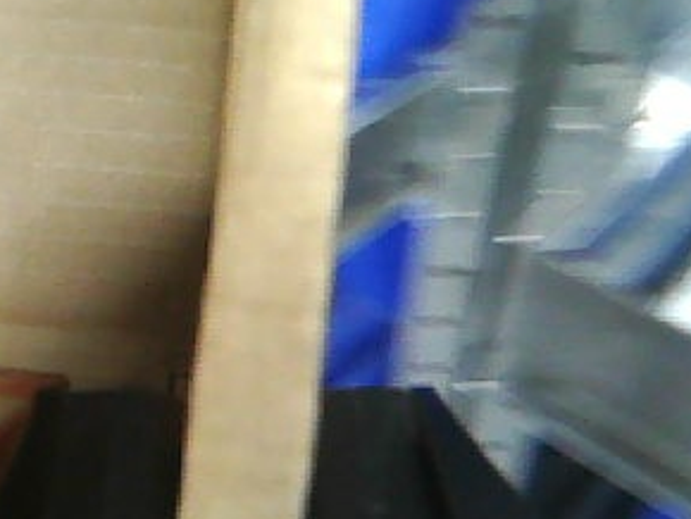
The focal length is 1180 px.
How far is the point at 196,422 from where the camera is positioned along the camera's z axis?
79 millimetres

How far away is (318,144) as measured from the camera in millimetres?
79

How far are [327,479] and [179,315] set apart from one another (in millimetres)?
174

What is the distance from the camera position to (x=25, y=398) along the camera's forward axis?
8.57 inches

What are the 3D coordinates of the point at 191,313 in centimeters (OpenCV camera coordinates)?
(-3.4, 1.2, 26.2)

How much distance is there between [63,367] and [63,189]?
0.04 metres

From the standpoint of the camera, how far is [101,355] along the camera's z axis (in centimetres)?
25.6

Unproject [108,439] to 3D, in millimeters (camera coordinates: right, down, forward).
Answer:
(-19, 14, 93)

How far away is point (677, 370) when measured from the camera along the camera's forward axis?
525 millimetres

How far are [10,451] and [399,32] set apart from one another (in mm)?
468

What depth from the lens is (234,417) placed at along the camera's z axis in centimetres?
8.0

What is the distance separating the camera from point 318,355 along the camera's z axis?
0.264 feet

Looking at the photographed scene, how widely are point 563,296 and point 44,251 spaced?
0.35 metres

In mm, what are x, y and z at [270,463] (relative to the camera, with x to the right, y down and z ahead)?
(-5, 13, 80)

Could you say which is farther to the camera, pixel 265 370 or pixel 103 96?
pixel 103 96

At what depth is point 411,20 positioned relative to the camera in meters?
0.60

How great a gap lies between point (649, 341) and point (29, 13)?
356mm

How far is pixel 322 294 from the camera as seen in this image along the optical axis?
0.261 ft
